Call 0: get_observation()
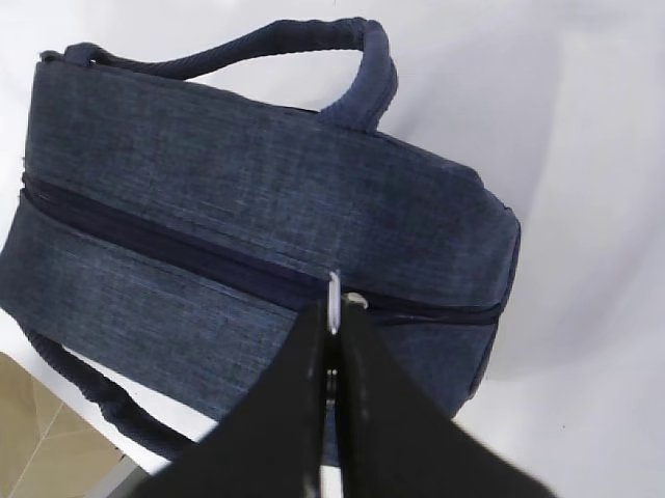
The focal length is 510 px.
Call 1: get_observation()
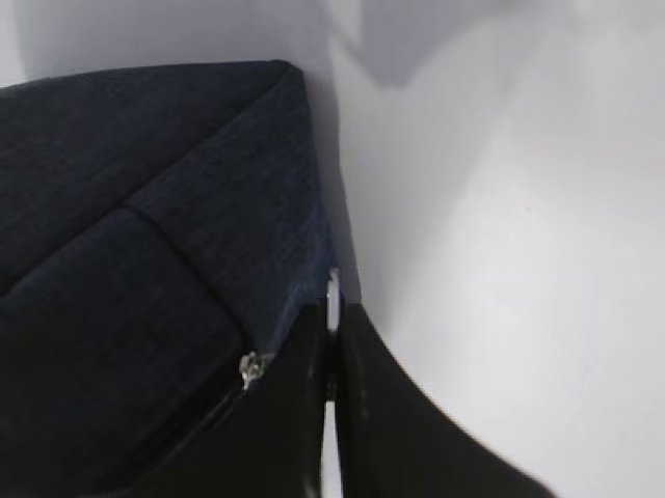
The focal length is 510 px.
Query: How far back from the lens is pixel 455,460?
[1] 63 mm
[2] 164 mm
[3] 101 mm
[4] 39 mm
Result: [1] 63 mm
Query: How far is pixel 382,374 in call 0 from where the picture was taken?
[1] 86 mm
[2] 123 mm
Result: [1] 86 mm
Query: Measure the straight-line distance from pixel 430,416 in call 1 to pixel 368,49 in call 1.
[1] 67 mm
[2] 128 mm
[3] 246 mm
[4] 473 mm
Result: [2] 128 mm
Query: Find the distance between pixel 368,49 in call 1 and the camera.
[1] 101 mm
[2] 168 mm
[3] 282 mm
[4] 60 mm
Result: [2] 168 mm
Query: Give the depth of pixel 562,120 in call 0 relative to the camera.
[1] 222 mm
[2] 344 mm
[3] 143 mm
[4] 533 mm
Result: [2] 344 mm
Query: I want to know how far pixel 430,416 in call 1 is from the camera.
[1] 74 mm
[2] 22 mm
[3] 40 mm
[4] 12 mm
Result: [1] 74 mm
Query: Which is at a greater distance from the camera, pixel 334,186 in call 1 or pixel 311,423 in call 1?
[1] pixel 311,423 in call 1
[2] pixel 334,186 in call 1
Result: [2] pixel 334,186 in call 1
